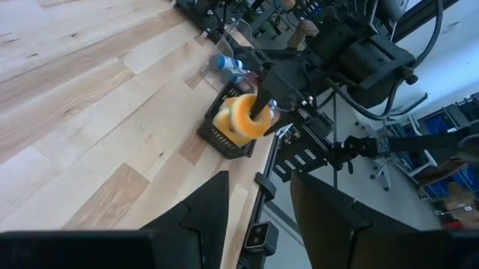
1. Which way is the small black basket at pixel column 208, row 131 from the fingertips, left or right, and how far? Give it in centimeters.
7 cm to the left
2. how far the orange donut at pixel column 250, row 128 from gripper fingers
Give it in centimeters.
31 cm
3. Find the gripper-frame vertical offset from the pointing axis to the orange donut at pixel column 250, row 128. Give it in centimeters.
7 cm down
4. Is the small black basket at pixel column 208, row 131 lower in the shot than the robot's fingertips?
no
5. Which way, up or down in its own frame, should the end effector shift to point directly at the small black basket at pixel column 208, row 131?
down
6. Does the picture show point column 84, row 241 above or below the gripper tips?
below
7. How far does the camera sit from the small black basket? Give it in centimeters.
44 cm
